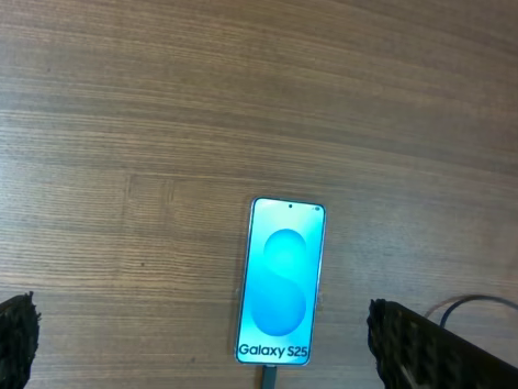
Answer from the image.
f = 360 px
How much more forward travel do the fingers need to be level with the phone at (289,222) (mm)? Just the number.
203
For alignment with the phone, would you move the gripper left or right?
right
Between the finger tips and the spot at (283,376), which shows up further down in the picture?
the spot at (283,376)
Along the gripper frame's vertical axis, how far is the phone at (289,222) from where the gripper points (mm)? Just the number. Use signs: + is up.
-92
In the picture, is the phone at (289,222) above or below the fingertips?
above
